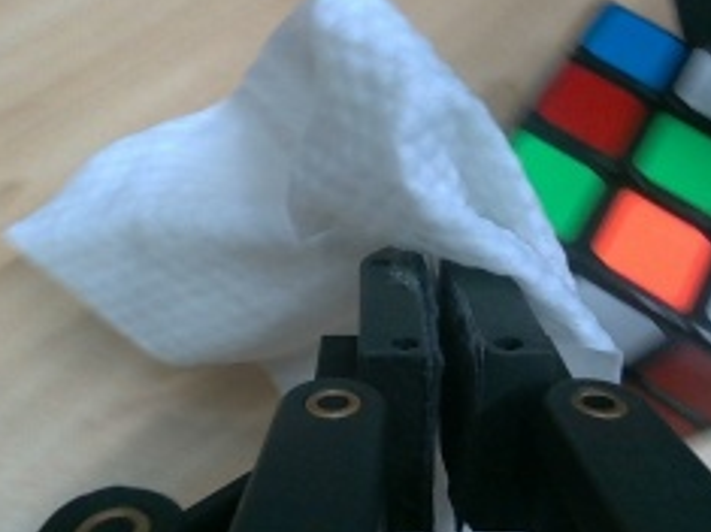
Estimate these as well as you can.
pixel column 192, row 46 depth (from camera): 18.0 centimetres
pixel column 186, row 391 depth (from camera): 13.6 centimetres
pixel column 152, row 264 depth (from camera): 10.3 centimetres
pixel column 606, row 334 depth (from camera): 9.4 centimetres
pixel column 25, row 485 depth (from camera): 12.5 centimetres
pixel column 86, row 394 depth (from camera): 13.4 centimetres
